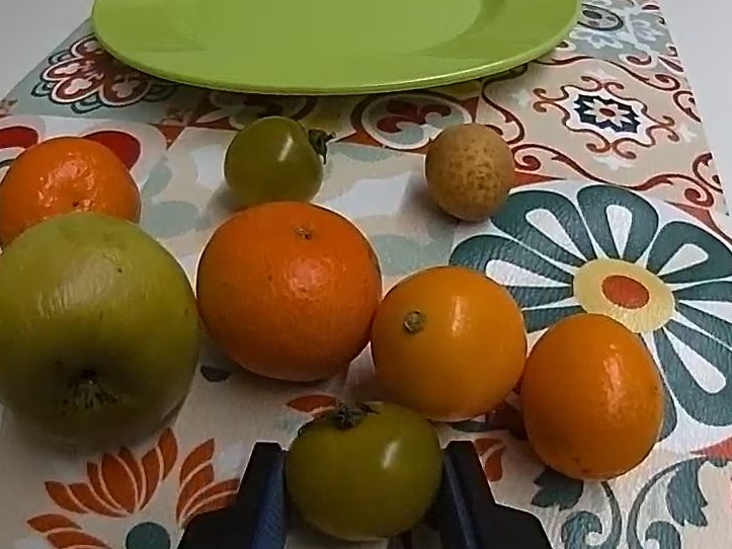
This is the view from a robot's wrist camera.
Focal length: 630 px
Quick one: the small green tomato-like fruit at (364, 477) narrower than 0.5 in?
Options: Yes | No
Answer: No
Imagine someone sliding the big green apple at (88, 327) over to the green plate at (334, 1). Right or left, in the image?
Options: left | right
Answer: right
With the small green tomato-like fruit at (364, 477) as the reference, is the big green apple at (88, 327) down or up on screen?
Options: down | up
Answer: up
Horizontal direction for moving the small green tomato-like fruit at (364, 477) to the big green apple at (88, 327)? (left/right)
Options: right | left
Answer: left
